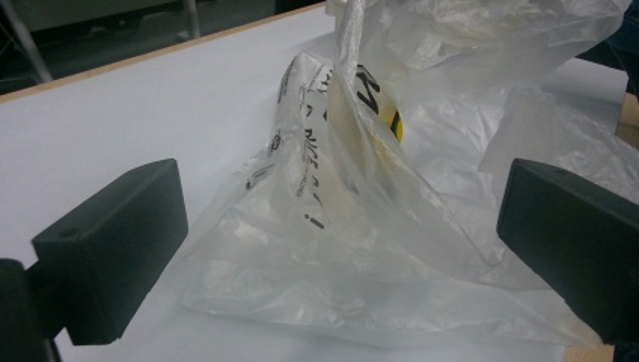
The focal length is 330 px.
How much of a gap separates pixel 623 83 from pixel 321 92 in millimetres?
535

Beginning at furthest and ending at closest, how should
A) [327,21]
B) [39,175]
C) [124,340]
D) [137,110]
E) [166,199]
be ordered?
[327,21] → [137,110] → [39,175] → [124,340] → [166,199]

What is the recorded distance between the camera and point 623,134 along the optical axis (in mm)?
406

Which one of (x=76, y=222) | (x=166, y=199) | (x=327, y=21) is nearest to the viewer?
(x=76, y=222)

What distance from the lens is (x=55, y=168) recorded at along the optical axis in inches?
10.66

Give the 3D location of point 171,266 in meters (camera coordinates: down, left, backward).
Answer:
(0.057, 0.099, -0.217)

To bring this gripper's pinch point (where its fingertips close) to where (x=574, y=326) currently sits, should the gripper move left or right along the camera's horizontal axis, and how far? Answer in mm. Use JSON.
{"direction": "right", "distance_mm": 160}

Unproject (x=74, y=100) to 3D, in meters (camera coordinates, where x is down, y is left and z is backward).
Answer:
(-0.084, 0.254, -0.337)

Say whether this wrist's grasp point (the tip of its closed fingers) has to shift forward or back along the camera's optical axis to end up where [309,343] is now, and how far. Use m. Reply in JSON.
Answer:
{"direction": "forward", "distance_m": 0.084}

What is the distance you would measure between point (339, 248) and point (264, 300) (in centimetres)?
5.9

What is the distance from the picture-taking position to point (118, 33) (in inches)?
72.34

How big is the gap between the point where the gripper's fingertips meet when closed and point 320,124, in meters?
0.18

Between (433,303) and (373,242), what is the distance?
56mm

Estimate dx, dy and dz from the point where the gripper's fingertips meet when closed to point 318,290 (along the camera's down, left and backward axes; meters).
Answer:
(0.069, 0.010, -0.101)

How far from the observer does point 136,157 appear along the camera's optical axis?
0.29 metres

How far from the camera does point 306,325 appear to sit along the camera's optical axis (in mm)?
201

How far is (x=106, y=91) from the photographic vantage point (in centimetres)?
35.4

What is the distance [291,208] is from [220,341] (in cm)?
8.8

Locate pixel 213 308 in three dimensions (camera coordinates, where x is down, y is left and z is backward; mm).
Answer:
(78, 66, -201)

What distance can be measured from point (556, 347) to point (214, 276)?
225 mm

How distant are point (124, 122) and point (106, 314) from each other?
0.31 meters

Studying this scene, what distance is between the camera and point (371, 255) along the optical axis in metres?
0.21

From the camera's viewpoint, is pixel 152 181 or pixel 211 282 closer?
pixel 152 181

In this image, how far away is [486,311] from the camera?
0.21 metres

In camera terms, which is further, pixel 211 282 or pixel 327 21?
pixel 327 21

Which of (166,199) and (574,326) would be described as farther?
(574,326)

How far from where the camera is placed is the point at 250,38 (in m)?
0.49
